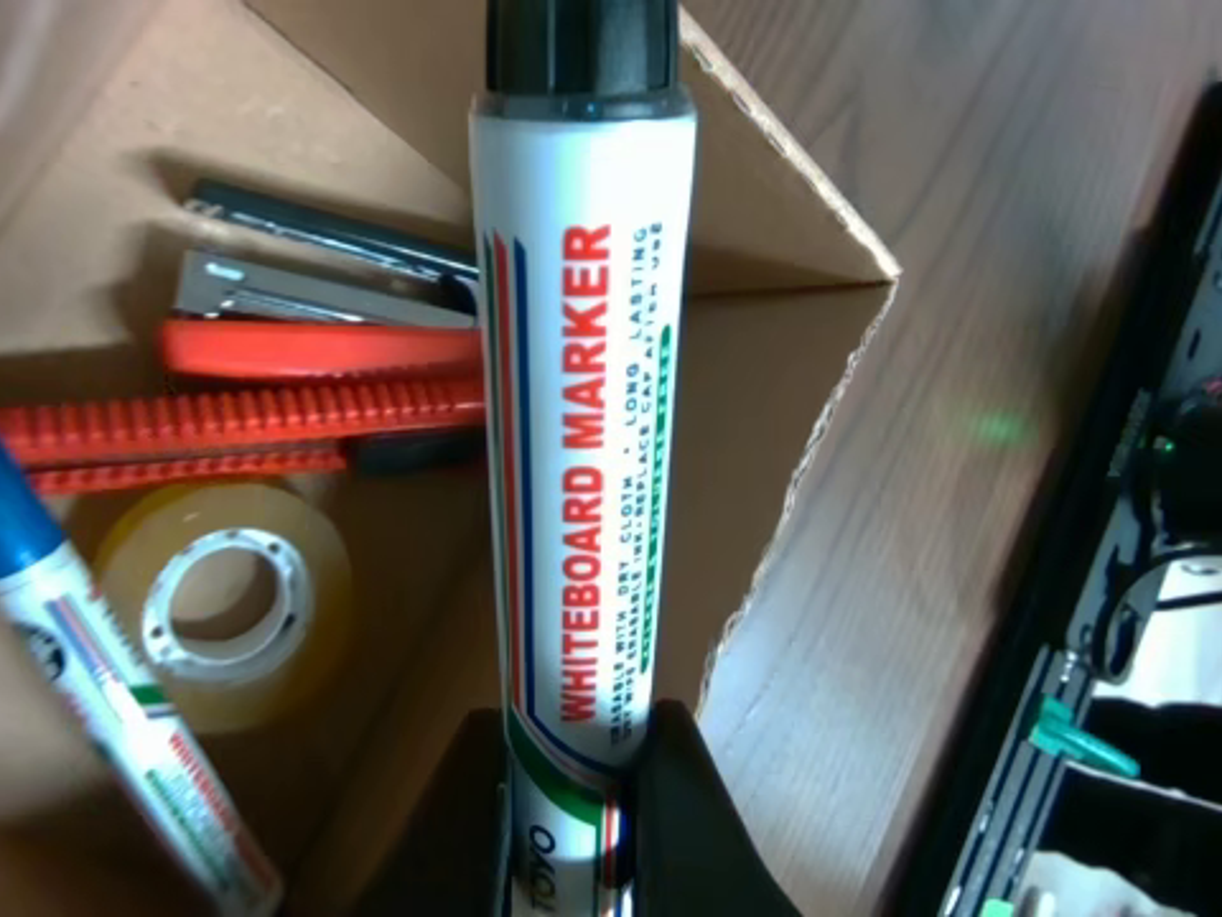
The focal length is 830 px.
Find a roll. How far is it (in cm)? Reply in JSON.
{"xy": [225, 571], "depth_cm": 19.3}
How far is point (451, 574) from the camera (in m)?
0.225
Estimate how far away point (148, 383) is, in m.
0.181
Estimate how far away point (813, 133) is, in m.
0.276
